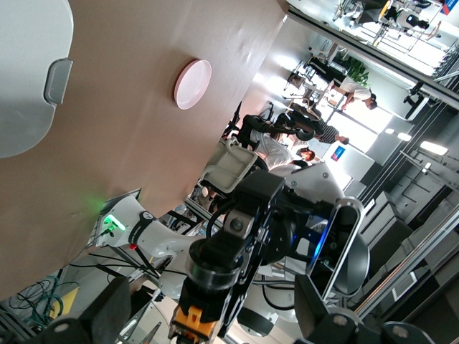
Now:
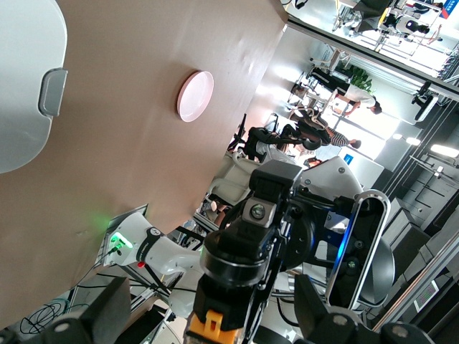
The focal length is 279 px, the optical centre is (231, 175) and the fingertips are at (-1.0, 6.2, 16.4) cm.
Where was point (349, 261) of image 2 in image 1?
[324, 260]
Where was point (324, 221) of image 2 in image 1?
[306, 221]
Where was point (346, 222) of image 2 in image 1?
[325, 224]
